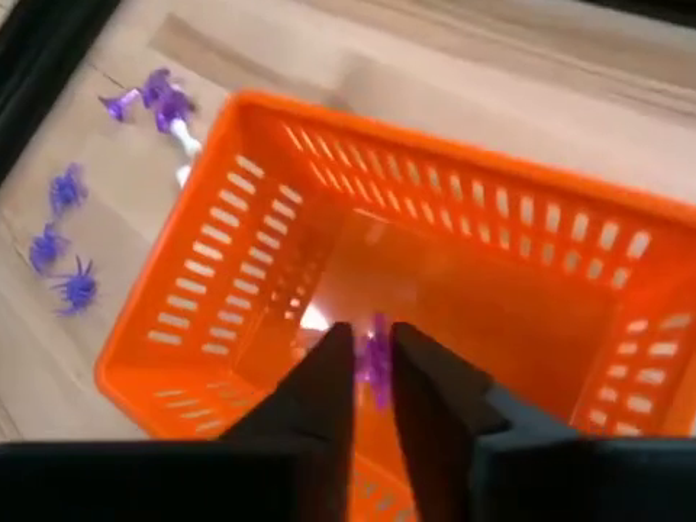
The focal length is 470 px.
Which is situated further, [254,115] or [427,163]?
[254,115]

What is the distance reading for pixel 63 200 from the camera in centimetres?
27.4

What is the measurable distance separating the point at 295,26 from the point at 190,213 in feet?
0.431

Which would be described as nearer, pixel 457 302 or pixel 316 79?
pixel 457 302

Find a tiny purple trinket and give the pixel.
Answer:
[370,361]

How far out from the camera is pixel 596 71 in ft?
0.574

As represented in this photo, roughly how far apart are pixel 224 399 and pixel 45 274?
0.540 ft

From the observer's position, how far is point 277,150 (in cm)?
17.6

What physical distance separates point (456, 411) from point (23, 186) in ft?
1.075

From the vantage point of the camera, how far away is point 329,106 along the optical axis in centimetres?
21.7

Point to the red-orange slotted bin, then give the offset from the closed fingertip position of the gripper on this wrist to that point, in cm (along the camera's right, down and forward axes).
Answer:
(441,276), offset (2.8, -1.3, 6.6)

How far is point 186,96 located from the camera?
0.840ft

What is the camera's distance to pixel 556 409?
150 millimetres

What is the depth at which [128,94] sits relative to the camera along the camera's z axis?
10.84 inches

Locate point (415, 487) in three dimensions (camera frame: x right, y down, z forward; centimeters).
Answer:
(1.2, 4.1, 8.4)

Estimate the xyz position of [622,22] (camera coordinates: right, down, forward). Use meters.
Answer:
(0.101, -0.088, 0.175)

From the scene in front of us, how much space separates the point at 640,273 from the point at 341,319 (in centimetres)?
10.1

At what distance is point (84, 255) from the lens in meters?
0.254

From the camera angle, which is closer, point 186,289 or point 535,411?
point 535,411
